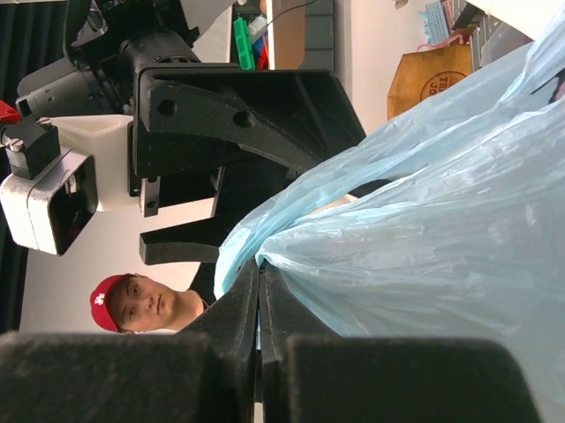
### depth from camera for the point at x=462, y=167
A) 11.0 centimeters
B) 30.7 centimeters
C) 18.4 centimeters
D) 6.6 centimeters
C

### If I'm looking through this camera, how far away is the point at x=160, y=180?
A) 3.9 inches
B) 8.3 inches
B

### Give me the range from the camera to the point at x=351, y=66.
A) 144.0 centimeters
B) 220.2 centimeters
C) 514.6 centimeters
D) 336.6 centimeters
B

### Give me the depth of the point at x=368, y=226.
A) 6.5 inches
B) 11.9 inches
A

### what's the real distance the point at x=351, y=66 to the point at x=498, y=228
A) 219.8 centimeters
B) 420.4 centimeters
A

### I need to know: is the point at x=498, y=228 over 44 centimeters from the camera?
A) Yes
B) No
B

